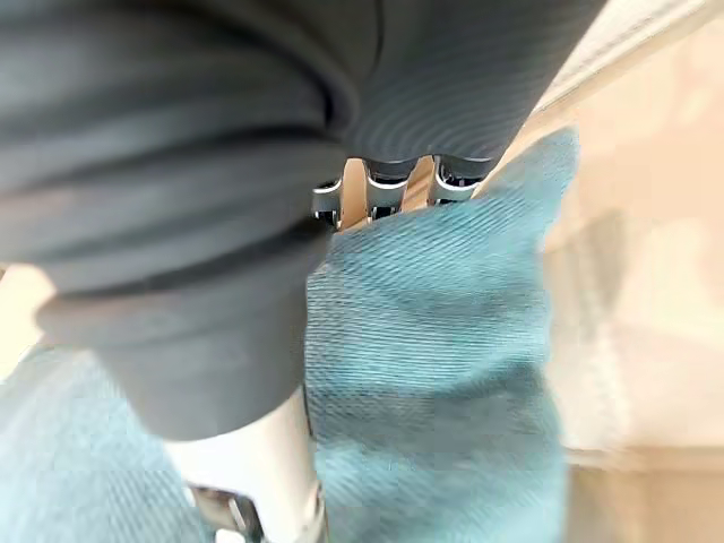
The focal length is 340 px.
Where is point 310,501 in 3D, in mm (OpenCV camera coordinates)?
(-9, 47, 74)

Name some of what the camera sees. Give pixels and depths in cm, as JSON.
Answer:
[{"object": "teal cloth", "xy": [441, 362], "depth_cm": 9.8}]

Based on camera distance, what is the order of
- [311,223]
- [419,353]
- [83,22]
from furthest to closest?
[419,353] → [311,223] → [83,22]

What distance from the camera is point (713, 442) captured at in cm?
12.1

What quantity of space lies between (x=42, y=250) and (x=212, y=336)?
26 millimetres

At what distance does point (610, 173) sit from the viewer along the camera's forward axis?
0.127 metres

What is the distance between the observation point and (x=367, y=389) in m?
0.094

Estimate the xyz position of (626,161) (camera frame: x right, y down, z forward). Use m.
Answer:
(0.098, -0.045, 0.123)

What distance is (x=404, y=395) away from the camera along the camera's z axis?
0.096 meters

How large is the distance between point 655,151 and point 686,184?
0.049 ft

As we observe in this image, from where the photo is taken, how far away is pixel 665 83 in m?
0.109

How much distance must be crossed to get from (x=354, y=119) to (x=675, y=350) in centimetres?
14.2

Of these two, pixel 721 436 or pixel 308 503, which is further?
pixel 721 436

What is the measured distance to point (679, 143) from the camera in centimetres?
11.0

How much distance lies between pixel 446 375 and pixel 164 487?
82 millimetres

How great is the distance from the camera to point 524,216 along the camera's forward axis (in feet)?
0.369

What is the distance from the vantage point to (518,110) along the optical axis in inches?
2.88

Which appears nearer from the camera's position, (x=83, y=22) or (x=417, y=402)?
(x=83, y=22)
